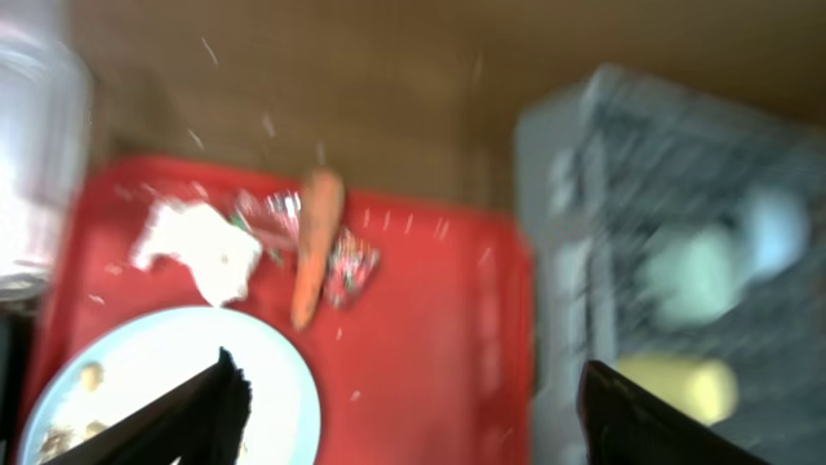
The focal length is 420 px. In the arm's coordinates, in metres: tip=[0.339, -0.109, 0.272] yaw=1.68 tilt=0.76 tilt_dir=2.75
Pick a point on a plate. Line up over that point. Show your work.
Plate: pixel (159, 349)
Going straight down, the gripper lands at: (272, 331)
Gap right in the picture ~ -0.078 m
Gap up in the picture ~ -0.014 m
Picture right, in the arm's axes = (cos(yaw), sin(yaw)) = (cos(1.68), sin(1.68)) = (-0.109, 0.994)
Picture up, in the arm's axes = (-sin(yaw), cos(yaw)) = (-0.994, -0.109)
Move = gap right * picture right + gap up * picture up = -0.078 * (-0.109, 0.994) + (-0.014) * (-0.994, -0.109) = (0.022, -0.076) m
Target = tip + move = (0.339, -0.109) + (0.022, -0.076) = (0.361, -0.185) m
Length of the move = sqrt(0.022**2 + (-0.076)**2) = 0.079 m
Lined up to begin with (within 0.02 m)? 0.079 >= 0.02, so no
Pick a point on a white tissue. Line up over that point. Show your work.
White tissue: pixel (190, 234)
Going straight down, the gripper lands at: (272, 331)
Gap right in the picture ~ -0.064 m
Gap up in the picture ~ 0.069 m
Picture right, in the arm's axes = (cos(yaw), sin(yaw)) = (cos(1.68), sin(1.68)) = (-0.109, 0.994)
Picture up, in the arm's axes = (-sin(yaw), cos(yaw)) = (-0.994, -0.109)
Move = gap right * picture right + gap up * picture up = -0.064 * (-0.109, 0.994) + 0.069 * (-0.994, -0.109) = (-0.062, -0.071) m
Target = tip + move = (0.339, -0.109) + (-0.062, -0.071) = (0.277, -0.180) m
Length of the move = sqrt((-0.062)**2 + (-0.071)**2) = 0.094 m
Lined up to begin with (within 0.02 m)? 0.094 >= 0.02, so no
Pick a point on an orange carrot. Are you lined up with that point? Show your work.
Orange carrot: pixel (323, 189)
Going straight down, the gripper lands at: (272, 331)
Gap right in the picture ~ 0.029 m
Gap up in the picture ~ 0.114 m
Picture right, in the arm's axes = (cos(yaw), sin(yaw)) = (cos(1.68), sin(1.68)) = (-0.109, 0.994)
Picture up, in the arm's axes = (-sin(yaw), cos(yaw)) = (-0.994, -0.109)
Move = gap right * picture right + gap up * picture up = 0.029 * (-0.109, 0.994) + 0.114 * (-0.994, -0.109) = (-0.116, 0.016) m
Target = tip + move = (0.339, -0.109) + (-0.116, 0.016) = (0.223, -0.093) m
Length of the move = sqrt((-0.116)**2 + 0.016**2) = 0.117 m
Lined up (within 0.02 m)? 0.117 >= 0.02, so no
